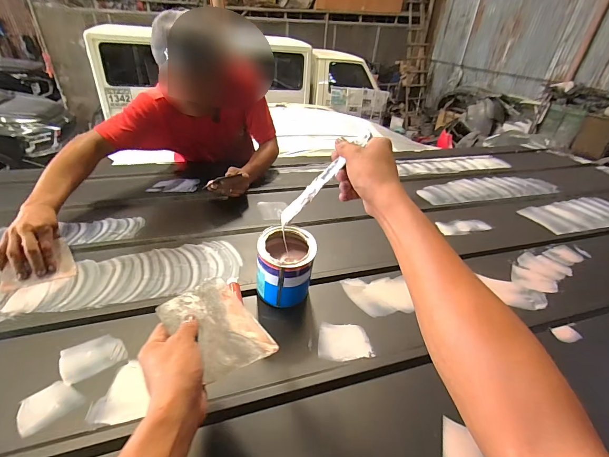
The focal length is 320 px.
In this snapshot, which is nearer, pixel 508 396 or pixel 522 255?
pixel 508 396

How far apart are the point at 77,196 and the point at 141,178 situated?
0.23 metres

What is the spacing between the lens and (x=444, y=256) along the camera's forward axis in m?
0.30

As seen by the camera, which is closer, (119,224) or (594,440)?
(594,440)

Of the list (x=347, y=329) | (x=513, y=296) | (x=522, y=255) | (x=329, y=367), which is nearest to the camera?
(x=329, y=367)

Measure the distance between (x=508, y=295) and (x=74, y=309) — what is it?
33.62 inches

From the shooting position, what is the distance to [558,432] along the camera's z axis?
0.21 m

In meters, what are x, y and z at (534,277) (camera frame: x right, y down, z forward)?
(0.529, 0.113, 0.725)

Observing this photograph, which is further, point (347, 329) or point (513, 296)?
point (513, 296)

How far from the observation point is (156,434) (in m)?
0.26

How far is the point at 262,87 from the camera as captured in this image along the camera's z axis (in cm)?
105.6

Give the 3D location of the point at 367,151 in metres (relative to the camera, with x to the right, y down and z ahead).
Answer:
(0.075, -0.091, 0.374)

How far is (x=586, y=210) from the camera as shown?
1.05 m

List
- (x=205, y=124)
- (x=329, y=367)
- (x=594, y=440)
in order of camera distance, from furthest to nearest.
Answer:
1. (x=205, y=124)
2. (x=329, y=367)
3. (x=594, y=440)

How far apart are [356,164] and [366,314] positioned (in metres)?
0.33

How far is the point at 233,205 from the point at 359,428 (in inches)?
26.25

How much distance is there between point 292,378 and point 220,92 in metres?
0.85

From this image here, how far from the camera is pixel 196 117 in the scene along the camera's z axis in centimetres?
98.1

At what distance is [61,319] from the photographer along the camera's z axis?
21.85 inches

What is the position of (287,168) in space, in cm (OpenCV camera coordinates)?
(-6.6, -23.0, 121.1)

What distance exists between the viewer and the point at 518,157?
160.6cm

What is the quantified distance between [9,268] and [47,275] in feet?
0.20

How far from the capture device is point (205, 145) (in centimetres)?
110.9
